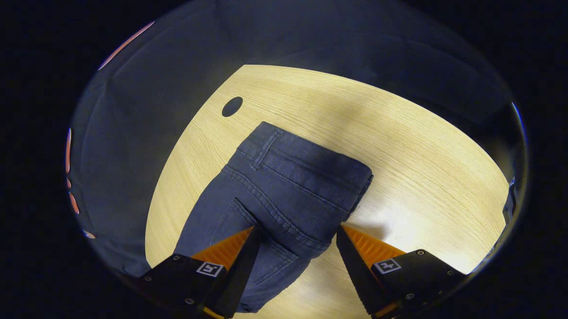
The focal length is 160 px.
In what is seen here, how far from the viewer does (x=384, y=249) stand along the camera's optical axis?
0.08 m

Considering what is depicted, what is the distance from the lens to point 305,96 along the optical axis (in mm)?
222

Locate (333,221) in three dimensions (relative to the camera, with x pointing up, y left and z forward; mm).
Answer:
(-71, -50, 140)

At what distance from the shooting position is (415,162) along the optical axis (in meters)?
0.12

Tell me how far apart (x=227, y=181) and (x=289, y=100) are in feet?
0.56

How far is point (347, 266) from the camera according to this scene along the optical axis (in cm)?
9.3

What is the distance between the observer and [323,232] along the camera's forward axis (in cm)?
13.8

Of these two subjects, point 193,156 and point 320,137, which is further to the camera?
point 193,156

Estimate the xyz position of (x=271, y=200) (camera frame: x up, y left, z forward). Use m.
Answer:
(-0.053, 0.014, 0.171)

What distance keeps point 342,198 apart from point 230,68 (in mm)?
465

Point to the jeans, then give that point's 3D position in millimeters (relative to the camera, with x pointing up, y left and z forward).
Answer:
(277,195), at (-46, 8, 171)

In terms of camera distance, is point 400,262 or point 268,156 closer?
point 400,262

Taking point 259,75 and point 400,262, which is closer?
point 400,262

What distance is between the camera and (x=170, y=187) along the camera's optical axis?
1.089 ft

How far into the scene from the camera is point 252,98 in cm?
28.1

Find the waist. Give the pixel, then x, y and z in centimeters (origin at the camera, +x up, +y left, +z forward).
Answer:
[311, 152], at (1.0, -3.2, 17.6)

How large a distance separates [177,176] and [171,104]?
219mm

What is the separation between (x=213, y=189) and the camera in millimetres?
224

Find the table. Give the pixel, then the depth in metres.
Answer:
[417,171], 0.118 metres

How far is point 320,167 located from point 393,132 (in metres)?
0.10
